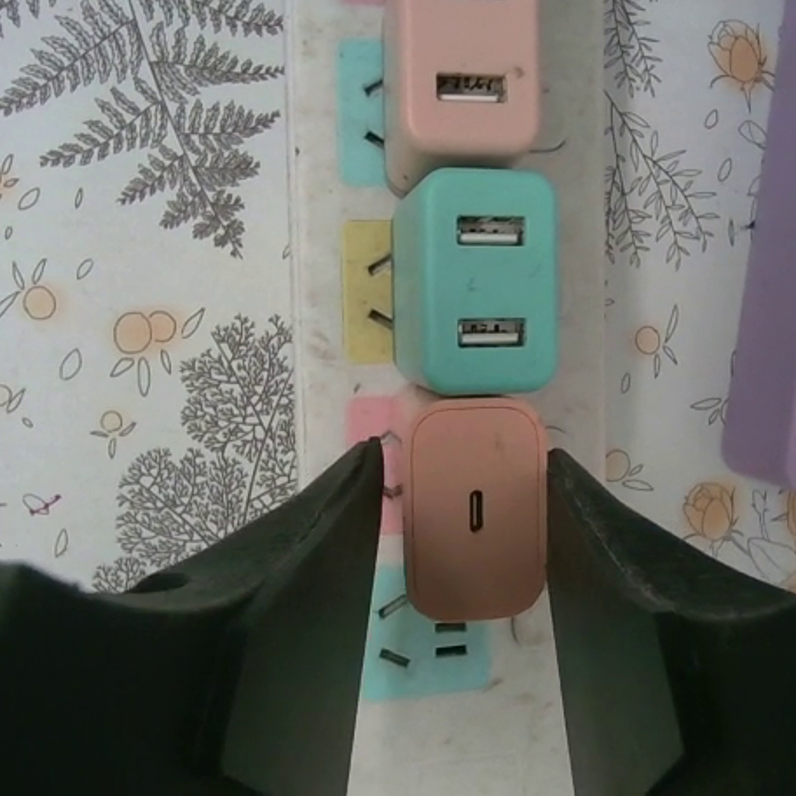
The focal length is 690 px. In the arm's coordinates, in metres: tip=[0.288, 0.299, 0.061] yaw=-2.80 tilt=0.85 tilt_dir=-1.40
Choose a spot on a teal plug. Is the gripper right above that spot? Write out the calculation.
Teal plug: pixel (472, 281)
Where the gripper would land: (458, 462)
Gap right in the picture: about -0.003 m
Gap up in the picture: about 0.037 m
Picture right, in the arm's axes = (cos(yaw), sin(yaw)) = (cos(-2.80), sin(-2.80)) = (-0.942, -0.335)
Picture up, in the arm's axes = (-sin(yaw), cos(yaw)) = (0.335, -0.942)
Move = gap right * picture right + gap up * picture up = -0.003 * (-0.942, -0.335) + 0.037 * (0.335, -0.942) = (0.015, -0.034) m
Target = tip + move = (0.288, 0.299) + (0.015, -0.034) = (0.303, 0.265) m
Distance to move = sqrt(0.015^2 + (-0.034)^2) = 0.037 m
Lined up (within 0.02 m)? 0.037 >= 0.02, so no
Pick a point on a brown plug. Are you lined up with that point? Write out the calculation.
Brown plug: pixel (477, 517)
Where the gripper would land: (458, 462)
Gap right in the picture: about 0.000 m
Gap up in the picture: about -0.006 m
Picture right, in the arm's axes = (cos(yaw), sin(yaw)) = (cos(-2.80), sin(-2.80)) = (-0.942, -0.335)
Picture up, in the arm's axes = (-sin(yaw), cos(yaw)) = (0.335, -0.942)
Move = gap right * picture right + gap up * picture up = 0.000 * (-0.942, -0.335) + (-0.006) * (0.335, -0.942) = (-0.002, 0.006) m
Target = tip + move = (0.288, 0.299) + (-0.002, 0.006) = (0.286, 0.305) m
Distance to move = sqrt((-0.002)^2 + 0.006^2) = 0.006 m
Lined up (within 0.02 m)? 0.006 < 0.02, so yes
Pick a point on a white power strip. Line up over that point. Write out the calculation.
White power strip: pixel (315, 187)
Where the gripper would land: (458, 462)
Gap right in the picture: about -0.031 m
Gap up in the picture: about 0.063 m
Picture right, in the arm's axes = (cos(yaw), sin(yaw)) = (cos(-2.80), sin(-2.80)) = (-0.942, -0.335)
Picture up, in the arm's axes = (-sin(yaw), cos(yaw)) = (0.335, -0.942)
Move = gap right * picture right + gap up * picture up = -0.031 * (-0.942, -0.335) + 0.063 * (0.335, -0.942) = (0.050, -0.049) m
Target = tip + move = (0.288, 0.299) + (0.050, -0.049) = (0.338, 0.250) m
Distance to move = sqrt(0.050^2 + (-0.049)^2) = 0.070 m
Lined up to begin with (within 0.02 m)? 0.070 >= 0.02, so no
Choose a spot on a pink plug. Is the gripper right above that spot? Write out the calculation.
Pink plug: pixel (463, 46)
Where the gripper would land: (458, 462)
Gap right in the picture: about -0.004 m
Gap up in the picture: about 0.078 m
Picture right, in the arm's axes = (cos(yaw), sin(yaw)) = (cos(-2.80), sin(-2.80)) = (-0.942, -0.335)
Picture up, in the arm's axes = (-sin(yaw), cos(yaw)) = (0.335, -0.942)
Move = gap right * picture right + gap up * picture up = -0.004 * (-0.942, -0.335) + 0.078 * (0.335, -0.942) = (0.030, -0.072) m
Target = tip + move = (0.288, 0.299) + (0.030, -0.072) = (0.318, 0.227) m
Distance to move = sqrt(0.030^2 + (-0.072)^2) = 0.078 m
Lined up (within 0.02 m)? 0.078 >= 0.02, so no
